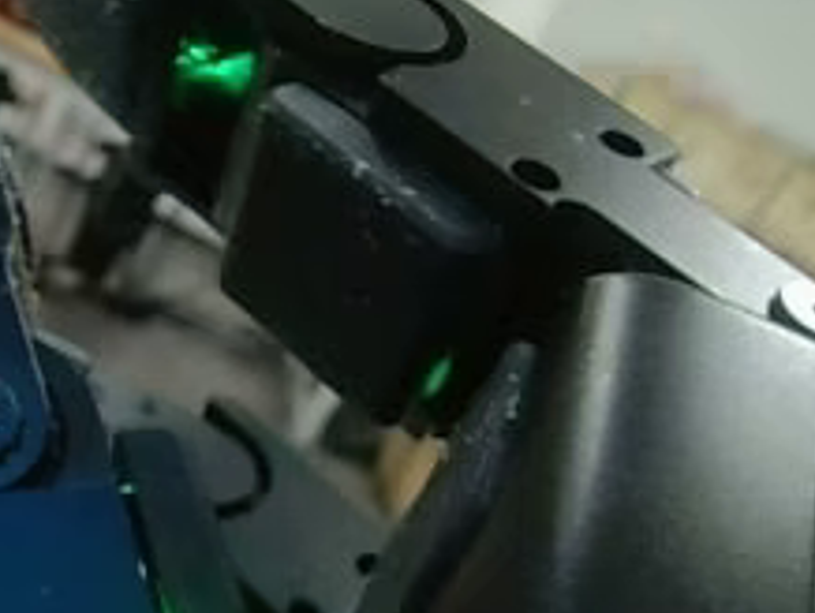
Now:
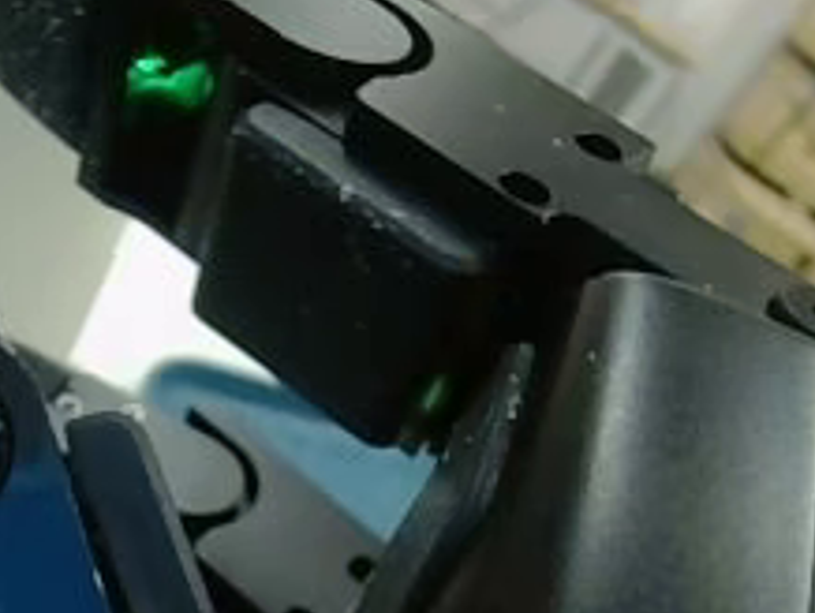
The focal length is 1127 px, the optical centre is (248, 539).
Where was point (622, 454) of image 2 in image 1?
on the gripper
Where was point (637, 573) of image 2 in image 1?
on the gripper
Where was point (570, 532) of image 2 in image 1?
on the gripper
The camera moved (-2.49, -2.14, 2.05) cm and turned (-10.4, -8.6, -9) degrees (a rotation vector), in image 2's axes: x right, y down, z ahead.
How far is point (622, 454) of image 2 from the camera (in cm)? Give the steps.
Same point in image 1: it moves with the camera, so can't triangulate
Depth by eye ≈ 6.6 cm
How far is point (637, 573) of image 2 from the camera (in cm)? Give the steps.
Same point in image 1: it moves with the camera, so can't triangulate
Depth by eye ≈ 6.1 cm
